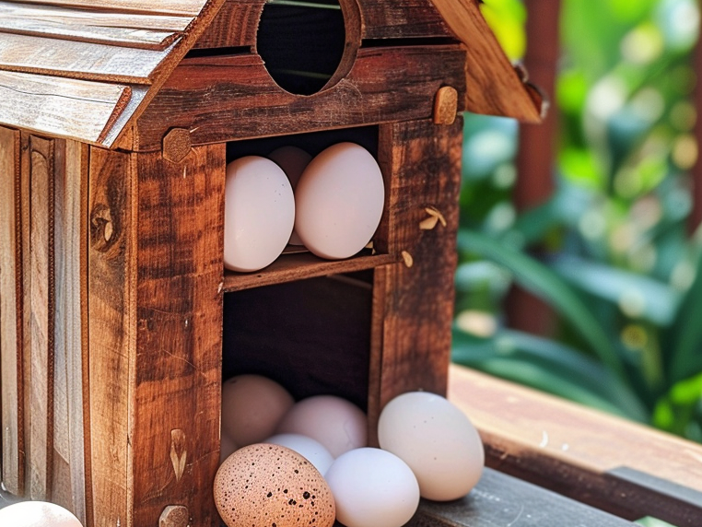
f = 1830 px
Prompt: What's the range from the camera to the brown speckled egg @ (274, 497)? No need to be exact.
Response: 33in

